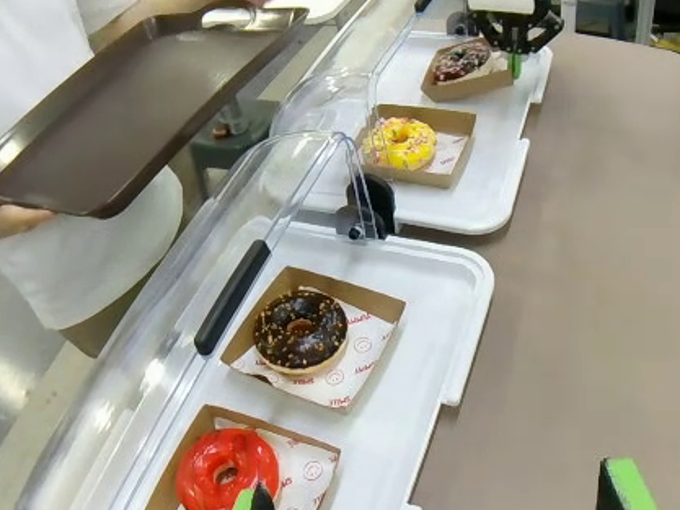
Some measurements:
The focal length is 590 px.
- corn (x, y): not in view
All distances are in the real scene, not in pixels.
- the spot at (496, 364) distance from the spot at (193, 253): 29.9 centimetres
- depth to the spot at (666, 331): 53.3 centimetres
